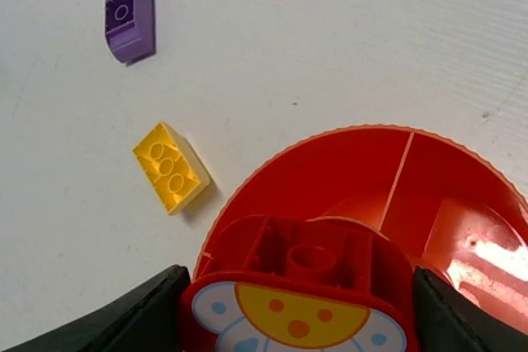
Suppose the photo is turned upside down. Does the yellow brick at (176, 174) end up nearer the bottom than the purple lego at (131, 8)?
no
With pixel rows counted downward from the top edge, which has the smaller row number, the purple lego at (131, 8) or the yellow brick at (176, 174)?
the purple lego
